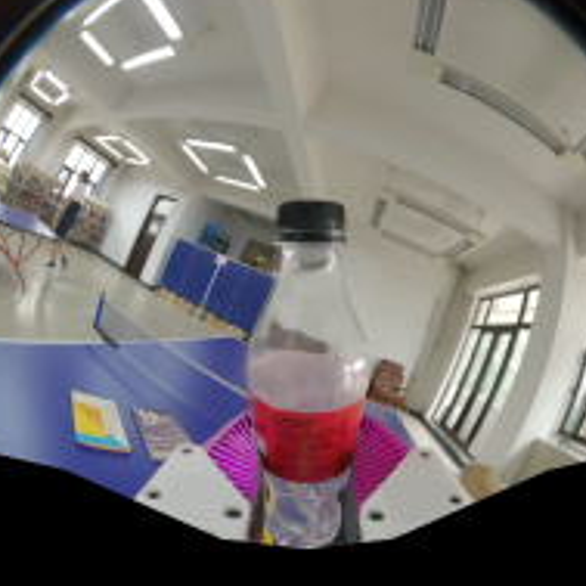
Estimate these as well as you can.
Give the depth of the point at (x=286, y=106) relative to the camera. Roughly 2387 mm.
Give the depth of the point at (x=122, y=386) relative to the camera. Roughly 689 mm.
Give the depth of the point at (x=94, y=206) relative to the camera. Roughly 7059 mm.
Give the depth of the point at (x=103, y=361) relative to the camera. Roughly 755 mm.
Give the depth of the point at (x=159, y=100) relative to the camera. Roughly 3006 mm.
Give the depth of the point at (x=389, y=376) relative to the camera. Roughly 5436 mm.
